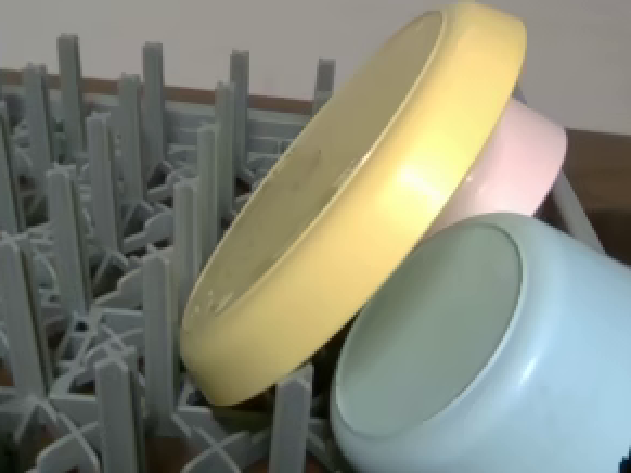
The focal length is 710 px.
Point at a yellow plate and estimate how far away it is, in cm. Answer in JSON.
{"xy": [341, 211], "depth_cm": 19.5}
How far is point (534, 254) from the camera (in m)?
0.212
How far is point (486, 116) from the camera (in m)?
0.197
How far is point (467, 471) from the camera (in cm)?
19.3
